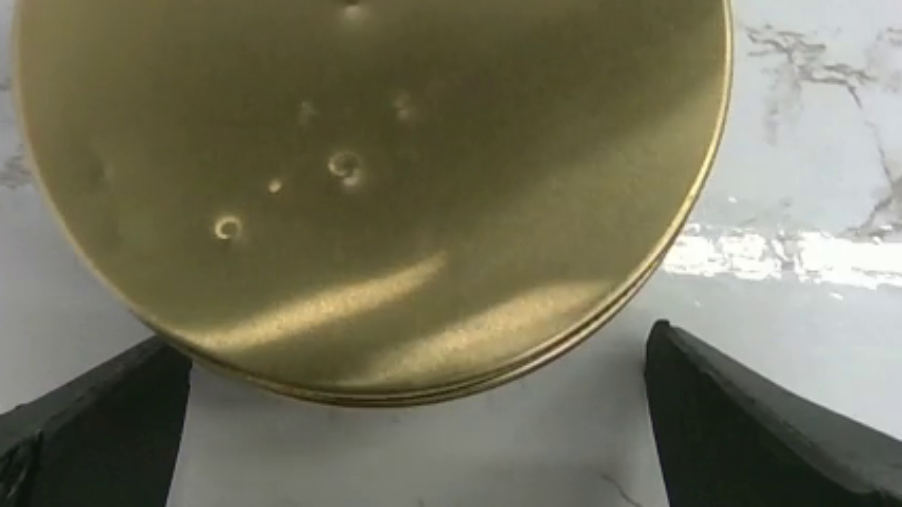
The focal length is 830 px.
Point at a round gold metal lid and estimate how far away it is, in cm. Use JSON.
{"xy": [372, 43], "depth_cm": 9.1}
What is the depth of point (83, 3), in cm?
9.2
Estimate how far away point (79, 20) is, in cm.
9.2
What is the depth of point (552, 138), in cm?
8.8
